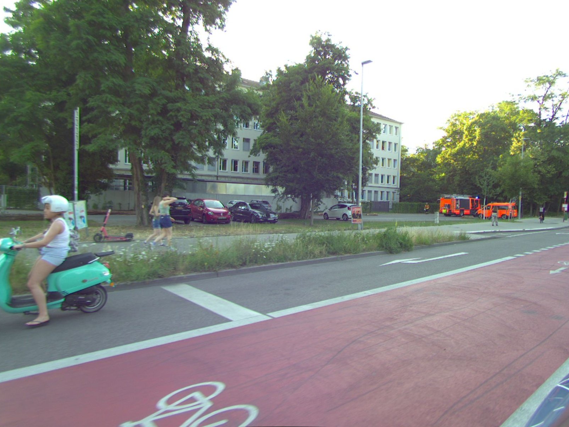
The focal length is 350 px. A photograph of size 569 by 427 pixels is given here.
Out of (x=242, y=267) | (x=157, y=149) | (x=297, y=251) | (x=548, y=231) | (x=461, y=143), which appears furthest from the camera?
(x=461, y=143)

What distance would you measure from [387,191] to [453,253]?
200 ft

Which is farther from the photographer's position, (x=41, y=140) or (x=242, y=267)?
(x=41, y=140)

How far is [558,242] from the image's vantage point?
50.3 feet

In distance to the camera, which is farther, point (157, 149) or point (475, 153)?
point (475, 153)

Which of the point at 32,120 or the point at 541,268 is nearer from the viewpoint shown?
the point at 541,268

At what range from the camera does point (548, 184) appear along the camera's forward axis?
51.6 metres

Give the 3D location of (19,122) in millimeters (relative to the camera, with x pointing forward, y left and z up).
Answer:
(14797, 11108, 3675)

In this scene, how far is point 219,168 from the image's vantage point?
50552 millimetres

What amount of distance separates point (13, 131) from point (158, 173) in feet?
19.5

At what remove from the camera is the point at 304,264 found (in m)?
9.50

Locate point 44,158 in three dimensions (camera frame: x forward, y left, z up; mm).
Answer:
(18538, 12589, 2789)

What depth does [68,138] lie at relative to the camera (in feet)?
57.6

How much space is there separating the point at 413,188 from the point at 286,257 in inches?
2433

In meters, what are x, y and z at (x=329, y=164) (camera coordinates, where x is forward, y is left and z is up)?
(21.51, -2.72, 2.88)

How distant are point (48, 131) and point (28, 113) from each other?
4.52 m

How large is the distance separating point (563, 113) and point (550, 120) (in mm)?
2398

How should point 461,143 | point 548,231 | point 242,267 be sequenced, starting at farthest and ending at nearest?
point 461,143 → point 548,231 → point 242,267

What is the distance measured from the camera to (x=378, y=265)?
30.5ft

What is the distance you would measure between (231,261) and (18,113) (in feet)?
39.4

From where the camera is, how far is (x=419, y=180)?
216 ft

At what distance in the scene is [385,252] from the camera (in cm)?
1204

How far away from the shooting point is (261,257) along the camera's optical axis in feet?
29.9
